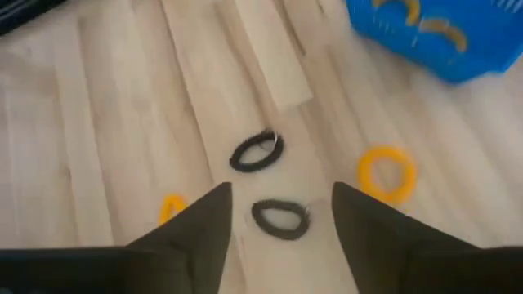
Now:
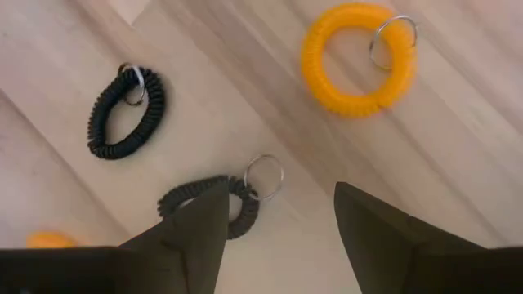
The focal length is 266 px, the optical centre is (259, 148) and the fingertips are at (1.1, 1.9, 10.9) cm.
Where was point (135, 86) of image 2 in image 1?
[269, 140]
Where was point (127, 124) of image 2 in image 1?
[254, 157]
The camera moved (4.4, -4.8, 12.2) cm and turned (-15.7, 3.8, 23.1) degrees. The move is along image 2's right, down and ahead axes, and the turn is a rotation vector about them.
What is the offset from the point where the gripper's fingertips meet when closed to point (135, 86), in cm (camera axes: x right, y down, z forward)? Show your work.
In image 1: (269, 140)
Lens distortion: small
Corrected for the turn = (269, 140) rotated by (15.7, -3.8, -23.1) degrees = (233, 67)
Parallax in x = 233 - 135 = 98 px
Pixels from centre = 233 - 259 = -26 px
Depth = (focal length · move right - pixels from centre · move ahead) / parallax = (266 · 4.4 - (-26) · 12.2) / 98 = (1170.4 - (-317.2)) / 98 = 1487.6 / 98 = 15.2 cm
Right of the camera = (x - centre x) · depth / focal length = (135 - 259) · 15.2 / 266 = -7.1 cm
Down from the camera = (y - centre y) · depth / focal length = (86 - 148) · 15.2 / 266 = -3.5 cm
From the fingertips = (right, down, depth) - fingertips = (-7.1, -3.5, 15.2) - (1.1, 1.9, 10.9) = (-8.2, -5.4, 4.3) cm
Between the fingers? no
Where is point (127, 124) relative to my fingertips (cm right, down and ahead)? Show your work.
In image 1: (254, 157)
Lens distortion: small
Corrected for the turn = (254, 157) rotated by (15.7, -3.8, -23.1) degrees = (225, 90)
Parallax in x = 225 - 127 = 98 px
Pixels from centre = 225 - 259 = -34 px
Depth = (focal length · move right - pixels from centre · move ahead) / parallax = (266 · 4.4 - (-34) · 12.2) / 98 = (1170.4 - (-414.8)) / 98 = 1585.2 / 98 = 16.2 cm
Right of the camera = (x - centre x) · depth / focal length = (127 - 259) · 16.2 / 266 = -8.0 cm
Down from the camera = (y - centre y) · depth / focal length = (124 - 148) · 16.2 / 266 = -1.5 cm
From the fingertips = (right, down, depth) - fingertips = (-8.0, -1.5, 16.2) - (1.1, 1.9, 10.9) = (-9.1, -3.4, 5.3) cm
Between the fingers? no
